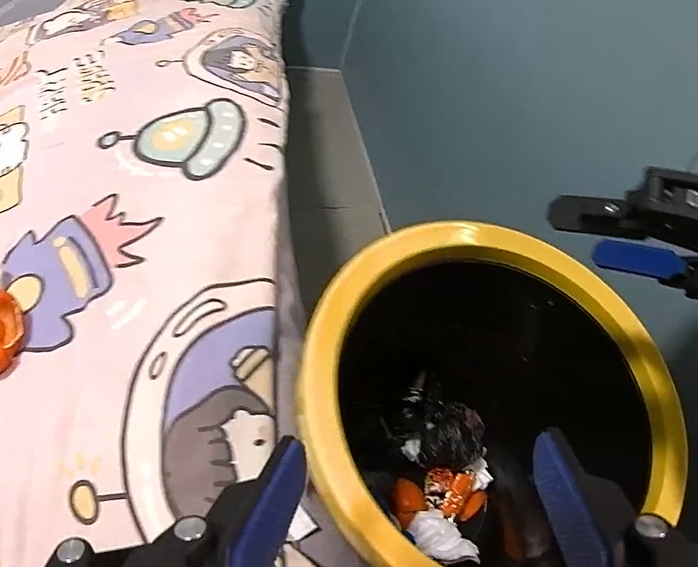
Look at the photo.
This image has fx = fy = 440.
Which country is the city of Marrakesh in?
Marrakesh is in Morocco.
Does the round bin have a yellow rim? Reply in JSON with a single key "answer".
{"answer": "yes"}
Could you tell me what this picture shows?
A robot gripper is held over an open round bin with some rubbish inside, next to a bed-like surface covered in cartoon-print fabric.
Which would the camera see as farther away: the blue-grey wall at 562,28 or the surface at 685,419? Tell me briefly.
Looks like the blue-grey wall at 562,28.
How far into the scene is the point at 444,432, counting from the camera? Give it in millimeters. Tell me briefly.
I'd say 406 mm.
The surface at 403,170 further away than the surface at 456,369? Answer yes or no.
Yes
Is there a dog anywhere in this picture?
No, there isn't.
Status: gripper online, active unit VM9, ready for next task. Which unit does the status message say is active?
The active unit is VM9.
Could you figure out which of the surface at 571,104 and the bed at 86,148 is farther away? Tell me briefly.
Farther: the surface at 571,104
